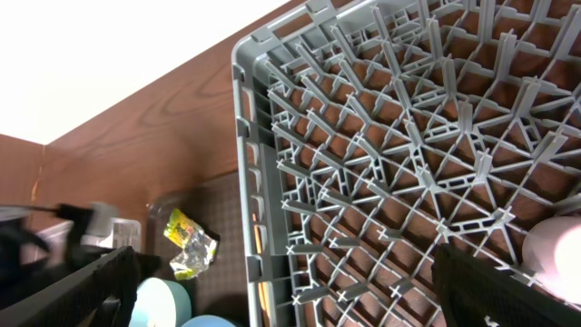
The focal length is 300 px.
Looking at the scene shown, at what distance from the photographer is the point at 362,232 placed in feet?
1.240

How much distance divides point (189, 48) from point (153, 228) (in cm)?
39.6

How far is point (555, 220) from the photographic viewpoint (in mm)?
262

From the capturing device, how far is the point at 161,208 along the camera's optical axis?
60.3 cm

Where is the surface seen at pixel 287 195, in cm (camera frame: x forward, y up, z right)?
(44.4, -5.1, -0.1)

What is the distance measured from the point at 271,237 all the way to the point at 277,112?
210 mm

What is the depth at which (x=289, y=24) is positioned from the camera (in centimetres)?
44.2

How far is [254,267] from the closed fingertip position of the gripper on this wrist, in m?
0.280

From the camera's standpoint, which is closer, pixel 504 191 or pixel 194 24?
pixel 504 191

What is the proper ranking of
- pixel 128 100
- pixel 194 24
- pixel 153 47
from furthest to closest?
pixel 128 100 → pixel 153 47 → pixel 194 24

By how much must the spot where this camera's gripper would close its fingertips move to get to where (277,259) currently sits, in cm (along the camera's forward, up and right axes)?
(29.8, -9.5, -1.4)

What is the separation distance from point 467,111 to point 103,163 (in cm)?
82.1

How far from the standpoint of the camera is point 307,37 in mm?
459

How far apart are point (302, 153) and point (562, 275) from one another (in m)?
0.313

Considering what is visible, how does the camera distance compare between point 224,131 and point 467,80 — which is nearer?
point 467,80

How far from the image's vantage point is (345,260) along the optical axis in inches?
14.99

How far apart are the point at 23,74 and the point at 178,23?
412 mm

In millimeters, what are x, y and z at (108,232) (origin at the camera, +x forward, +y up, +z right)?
(395, -95, -242)

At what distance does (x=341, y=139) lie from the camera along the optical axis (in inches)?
16.79

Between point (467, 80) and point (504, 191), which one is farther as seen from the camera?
point (467, 80)

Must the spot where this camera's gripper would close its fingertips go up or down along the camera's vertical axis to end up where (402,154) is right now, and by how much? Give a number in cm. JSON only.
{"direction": "up", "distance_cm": 4.4}

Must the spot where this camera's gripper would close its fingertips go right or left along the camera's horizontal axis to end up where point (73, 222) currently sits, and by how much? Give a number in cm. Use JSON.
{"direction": "left", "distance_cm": 27.8}

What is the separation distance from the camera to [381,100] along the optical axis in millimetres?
406

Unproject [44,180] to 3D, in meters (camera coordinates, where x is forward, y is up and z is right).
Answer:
(0.925, -0.059, -0.770)

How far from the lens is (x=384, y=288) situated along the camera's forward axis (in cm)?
35.5

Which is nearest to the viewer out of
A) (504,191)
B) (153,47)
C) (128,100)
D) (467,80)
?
(504,191)

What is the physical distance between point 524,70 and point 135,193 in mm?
718
